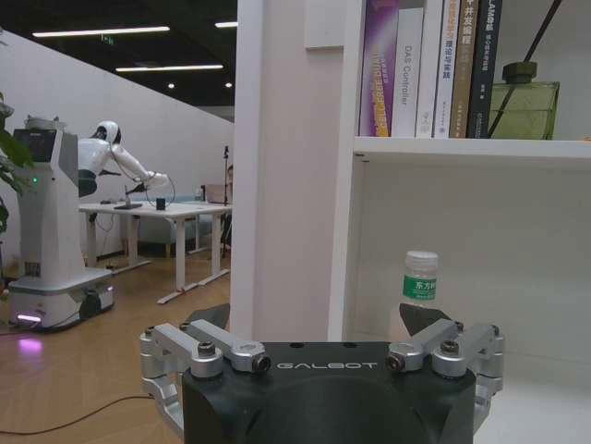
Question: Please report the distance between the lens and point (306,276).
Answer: 29.1 in

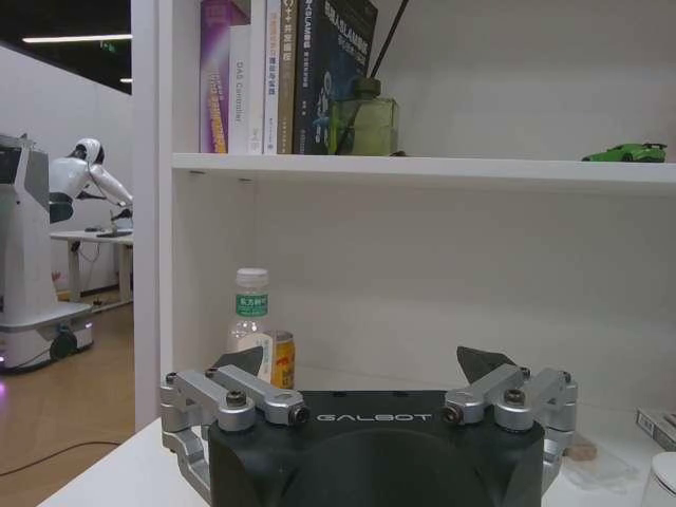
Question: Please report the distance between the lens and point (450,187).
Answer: 24.0 in

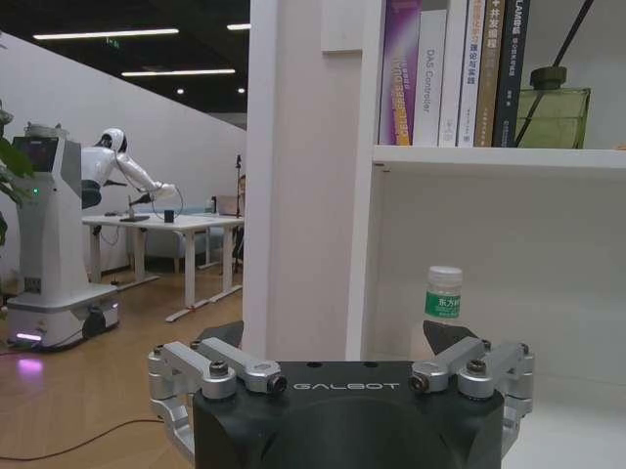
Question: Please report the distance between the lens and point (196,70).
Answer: 245.5 in

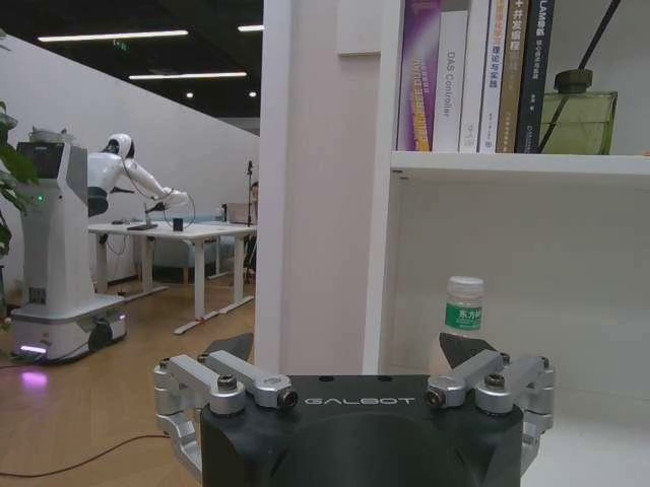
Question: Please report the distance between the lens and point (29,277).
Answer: 90.8 in

